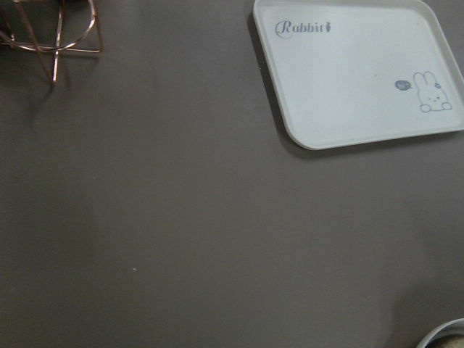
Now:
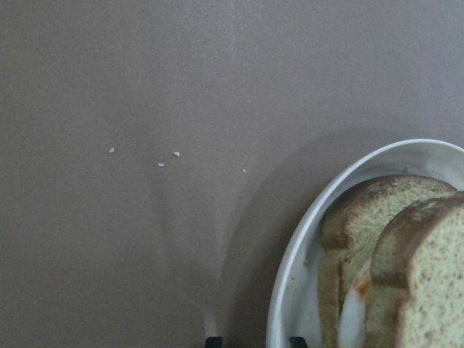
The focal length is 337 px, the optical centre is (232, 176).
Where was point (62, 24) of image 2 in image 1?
[280, 314]
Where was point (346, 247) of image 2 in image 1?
out of view
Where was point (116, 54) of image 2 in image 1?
[301, 319]
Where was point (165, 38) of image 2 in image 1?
[318, 303]
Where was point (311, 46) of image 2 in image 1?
[379, 279]
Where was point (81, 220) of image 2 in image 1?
out of view
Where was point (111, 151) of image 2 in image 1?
out of view
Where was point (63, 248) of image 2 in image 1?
out of view
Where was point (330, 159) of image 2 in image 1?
[403, 336]
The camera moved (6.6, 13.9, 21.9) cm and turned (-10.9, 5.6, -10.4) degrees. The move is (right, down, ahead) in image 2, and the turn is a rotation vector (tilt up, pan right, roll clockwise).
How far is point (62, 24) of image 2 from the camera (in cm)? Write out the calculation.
Same point in image 1: (280, 314)
Lens distortion: small
Without the rotation = (280, 314) rotated by (10.9, -5.6, 10.4) degrees = (227, 246)
Shift in y = 246 - 24 = 222 px
Pixels from centre = 246 - 176 = 70 px
Depth = (focal length * move down - pixels from centre * move ahead) / shift = (337 * 13.9 - 70 * 21.9) / 222 = (4684.3 - 1533) / 222 = 3151.3 / 222 = 14.2 cm
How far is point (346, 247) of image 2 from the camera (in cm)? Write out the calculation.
Same point in image 1: out of view, so can't triangulate
Depth: about 16.3 cm
